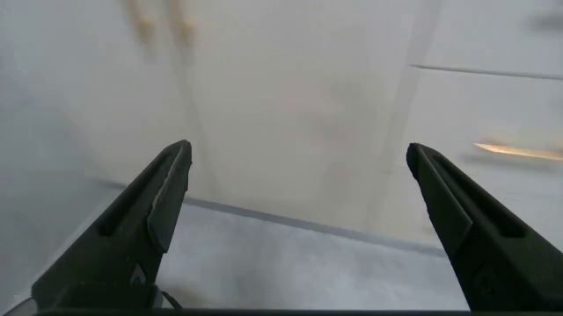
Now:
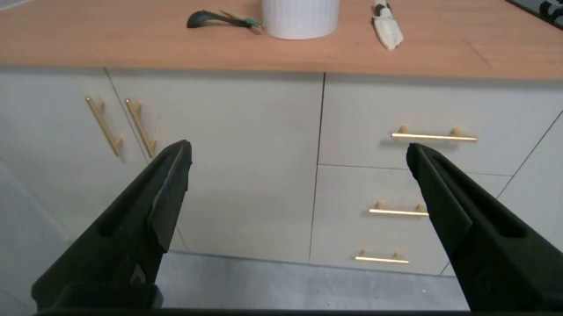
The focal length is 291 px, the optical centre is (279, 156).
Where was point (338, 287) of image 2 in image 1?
[398, 269]
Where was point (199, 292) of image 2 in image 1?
[225, 253]
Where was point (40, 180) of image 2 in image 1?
[58, 88]
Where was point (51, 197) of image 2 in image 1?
[71, 115]
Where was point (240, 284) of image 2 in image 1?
[275, 250]
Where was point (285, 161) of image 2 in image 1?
[365, 59]
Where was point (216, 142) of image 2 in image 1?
[272, 21]
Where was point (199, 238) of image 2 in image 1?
[232, 183]
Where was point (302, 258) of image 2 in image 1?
[357, 224]
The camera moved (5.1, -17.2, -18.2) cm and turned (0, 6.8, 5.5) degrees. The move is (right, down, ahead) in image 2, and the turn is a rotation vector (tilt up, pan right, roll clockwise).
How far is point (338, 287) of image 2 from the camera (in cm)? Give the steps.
In image 1: (398, 269)
Lens distortion: small
Corrected for the turn = (398, 269) rotated by (0, -6.8, -5.5) degrees = (369, 254)
Disparity in y = 254 - 287 = -33 px
Pixels from centre = 254 - 156 = 98 px
Depth = (focal length * move down - pixels from centre * move ahead) / disparity = (291 * (-17.2) - 98 * (-18.2)) / (-33) = (-5005.2 - (-1783.6)) / (-33) = -3221.6 / (-33) = 97.6 cm
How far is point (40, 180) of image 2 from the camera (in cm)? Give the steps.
In image 1: (58, 88)
Lens distortion: small
Corrected for the turn = (58, 88) rotated by (0, -6.8, -5.5) degrees = (-9, 106)
Disparity in y = 106 - 180 = -74 px
Pixels from centre = 106 - 156 = -50 px
Depth = (focal length * move down - pixels from centre * move ahead) / disparity = (291 * (-17.2) - (-50) * (-18.2)) / (-74) = (-5005.2 - 910) / (-74) = -5915.2 / (-74) = 79.9 cm
